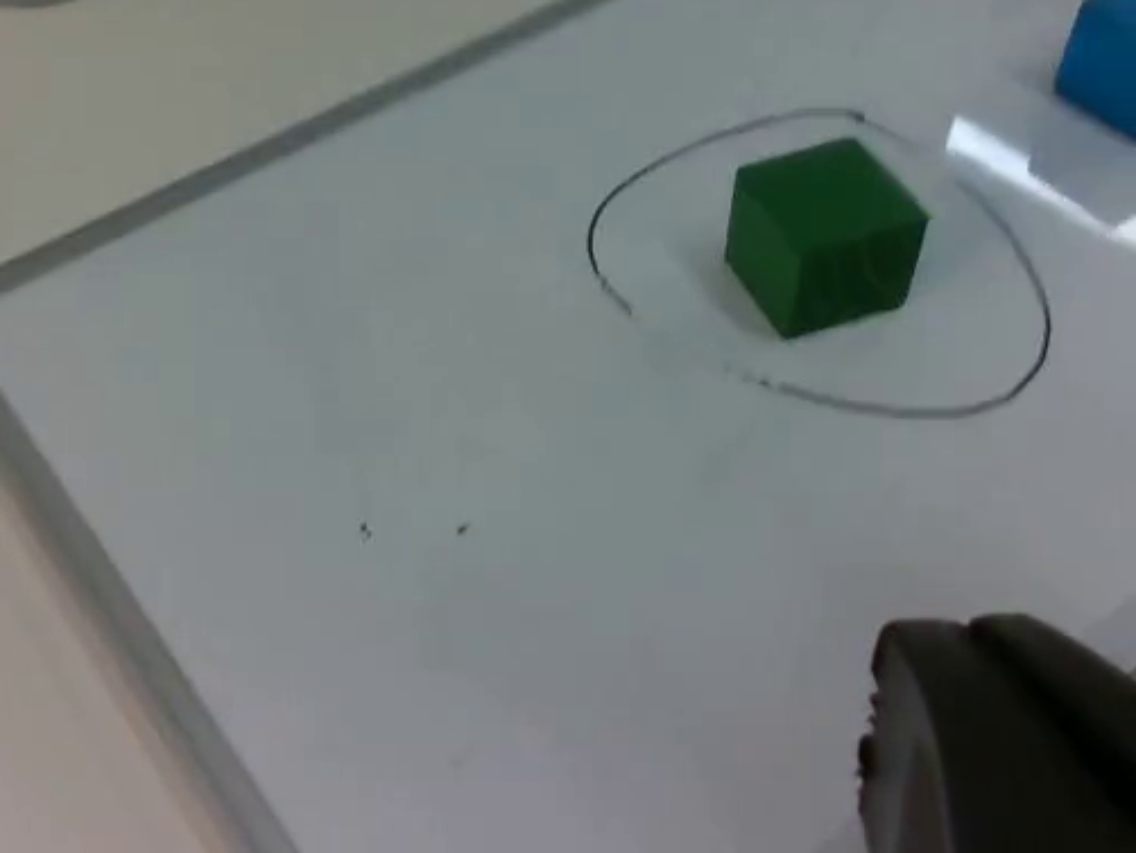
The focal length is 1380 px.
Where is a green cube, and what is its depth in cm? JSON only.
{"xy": [827, 229], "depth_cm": 48.0}
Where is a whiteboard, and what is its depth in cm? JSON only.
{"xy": [485, 548], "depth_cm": 45.9}
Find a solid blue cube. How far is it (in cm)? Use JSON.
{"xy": [1098, 66], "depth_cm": 57.0}
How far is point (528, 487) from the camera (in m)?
0.47
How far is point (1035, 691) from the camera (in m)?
0.10
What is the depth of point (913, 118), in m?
0.59
